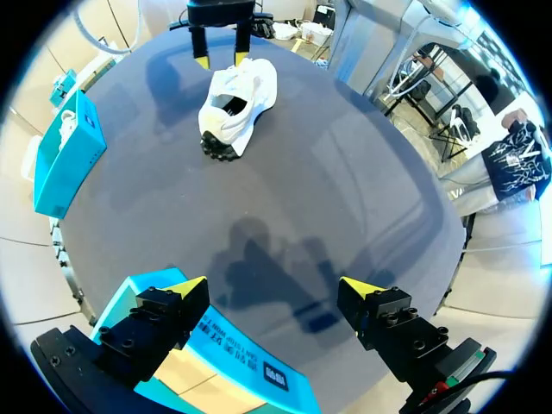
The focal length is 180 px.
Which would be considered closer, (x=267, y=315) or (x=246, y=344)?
(x=246, y=344)

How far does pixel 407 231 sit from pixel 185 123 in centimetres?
58.2

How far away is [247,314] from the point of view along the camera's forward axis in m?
0.29

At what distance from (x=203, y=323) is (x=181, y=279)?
91mm

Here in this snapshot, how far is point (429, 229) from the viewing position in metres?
0.35

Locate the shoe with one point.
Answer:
(237, 98)

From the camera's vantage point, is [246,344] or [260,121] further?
[260,121]

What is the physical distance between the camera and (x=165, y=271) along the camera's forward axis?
0.829ft

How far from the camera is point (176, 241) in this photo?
1.004ft

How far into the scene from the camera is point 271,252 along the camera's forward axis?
318 mm

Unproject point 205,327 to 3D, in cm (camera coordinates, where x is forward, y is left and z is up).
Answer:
(21.4, 10.0, -17.0)

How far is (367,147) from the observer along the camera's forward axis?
378 mm

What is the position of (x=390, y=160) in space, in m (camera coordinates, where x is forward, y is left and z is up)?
(0.378, -0.289, 0.126)

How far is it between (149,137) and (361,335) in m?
0.51

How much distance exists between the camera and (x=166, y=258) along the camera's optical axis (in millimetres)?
298

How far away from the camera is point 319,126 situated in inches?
14.81

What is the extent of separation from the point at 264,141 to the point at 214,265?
0.861 feet

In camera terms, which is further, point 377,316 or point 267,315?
point 267,315
